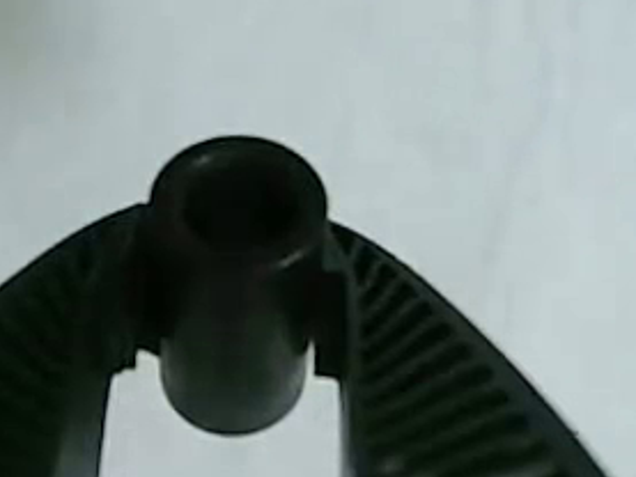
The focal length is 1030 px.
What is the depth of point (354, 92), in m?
0.202
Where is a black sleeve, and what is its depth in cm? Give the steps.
Location: (237, 340)
Opposite edges: (150, 286), (327, 286)
Apparent size = 327 - 150 = 177 px
Actual size ≈ 2.0 cm
Depth = focal length · actual size / apparent size = 1030 · 2.0 / 177 = 11.6 cm
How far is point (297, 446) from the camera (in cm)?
20.0
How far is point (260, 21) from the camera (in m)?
0.199
